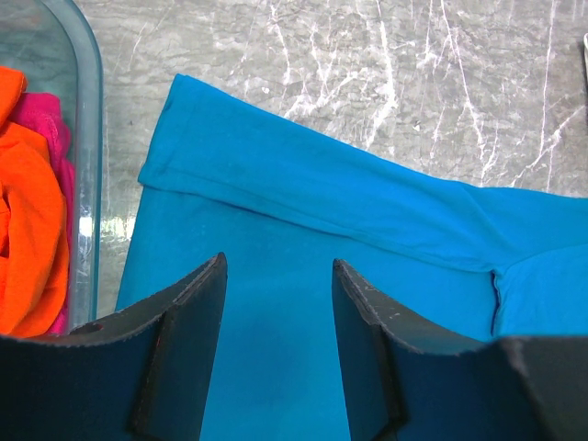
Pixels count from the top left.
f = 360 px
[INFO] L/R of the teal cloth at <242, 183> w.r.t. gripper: left
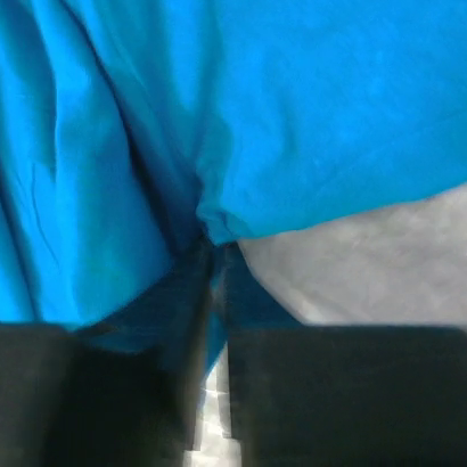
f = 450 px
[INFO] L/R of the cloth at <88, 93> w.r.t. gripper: left
